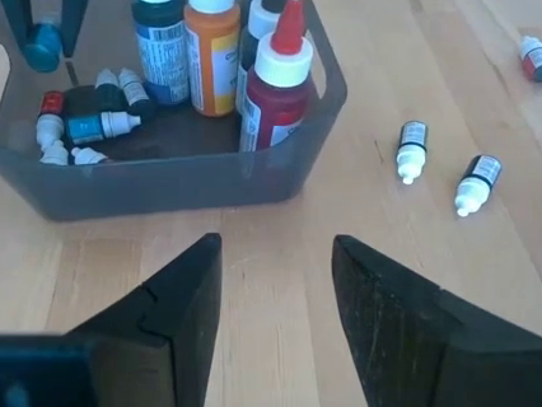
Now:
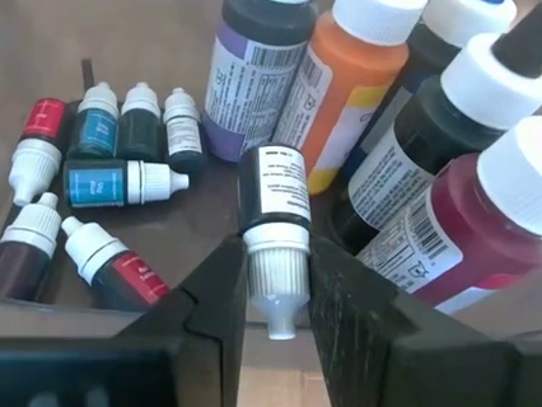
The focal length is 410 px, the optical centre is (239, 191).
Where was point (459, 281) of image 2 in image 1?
[268, 125]
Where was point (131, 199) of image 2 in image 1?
[107, 134]
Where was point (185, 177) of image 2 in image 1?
[137, 117]
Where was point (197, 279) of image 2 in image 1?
on the gripper
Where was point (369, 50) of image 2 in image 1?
[212, 17]
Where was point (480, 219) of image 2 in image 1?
[259, 88]
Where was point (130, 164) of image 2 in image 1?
[102, 114]
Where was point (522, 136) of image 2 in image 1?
[262, 43]
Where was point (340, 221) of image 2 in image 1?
[240, 126]
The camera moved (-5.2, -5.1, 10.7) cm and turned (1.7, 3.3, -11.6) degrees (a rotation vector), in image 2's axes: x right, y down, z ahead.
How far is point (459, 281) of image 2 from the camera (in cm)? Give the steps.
Match in image 1: (268, 125)
Lens distortion: small
With the camera's turn undone = (268, 125) rotated by (-1.7, -3.3, 11.6) degrees = (256, 142)
Parallax in x = 256 - 459 = -203 px
Pixels from centre = 256 - 239 = 17 px
Depth = (focal length * move right - pixels from centre * move ahead) / parallax = (410 * (-5.2) - 17 * 10.7) / (-203) = (-2132 - 181.9) / (-203) = -2313.9 / (-203) = 11.4 cm
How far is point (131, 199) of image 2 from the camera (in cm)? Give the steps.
Match in image 1: (107, 134)
Lens distortion: small
With the camera's turn undone = (107, 134) rotated by (-1.7, -3.3, 11.6) degrees = (95, 117)
Parallax in y = 117 - 199 = -82 px
Pixels from centre = 117 - 191 = -74 px
Depth = (focal length * move down - pixels from centre * move ahead) / parallax = (410 * (-5.1) - (-74) * 10.7) / (-82) = (-2091 - (-791.8)) / (-82) = -1299.2 / (-82) = 15.8 cm
